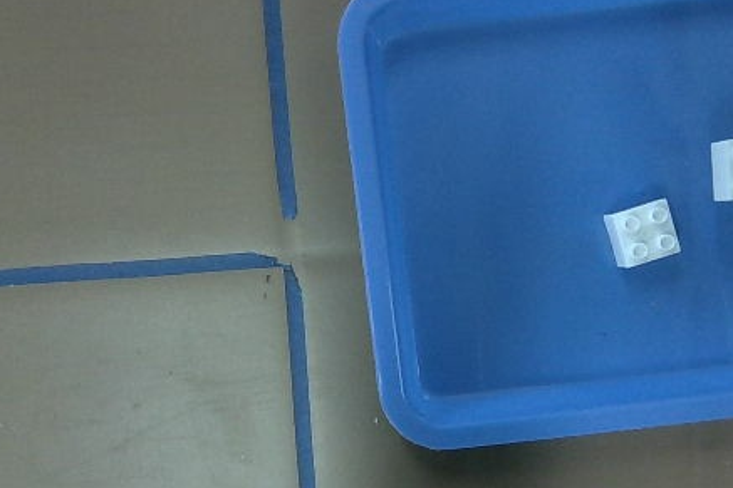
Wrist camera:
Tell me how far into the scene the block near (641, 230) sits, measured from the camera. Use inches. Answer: 17 inches from the camera.
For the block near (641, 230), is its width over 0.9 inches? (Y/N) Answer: Y
